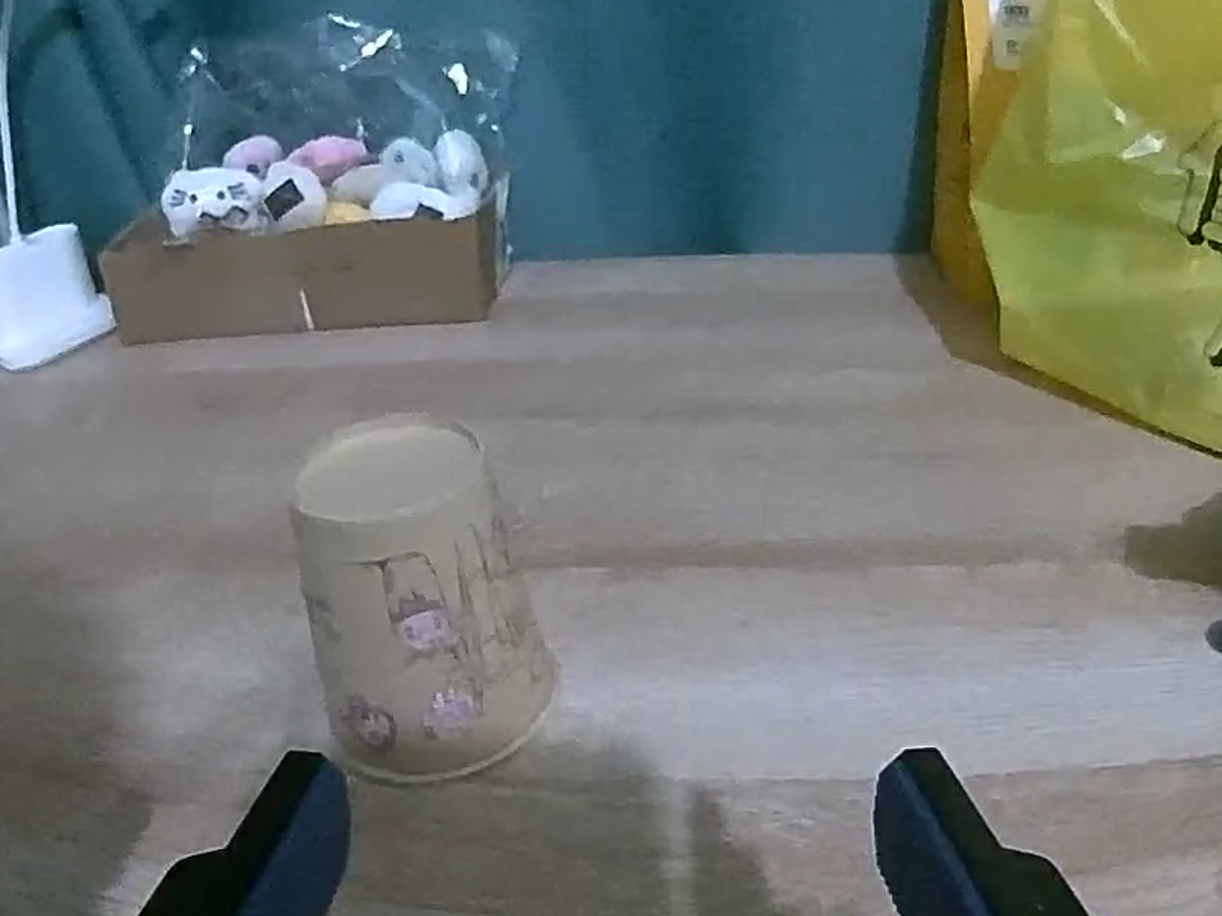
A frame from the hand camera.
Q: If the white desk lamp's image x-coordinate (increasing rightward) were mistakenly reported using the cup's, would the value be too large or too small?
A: too large
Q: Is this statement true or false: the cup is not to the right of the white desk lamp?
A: false
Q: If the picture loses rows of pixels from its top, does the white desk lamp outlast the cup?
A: no
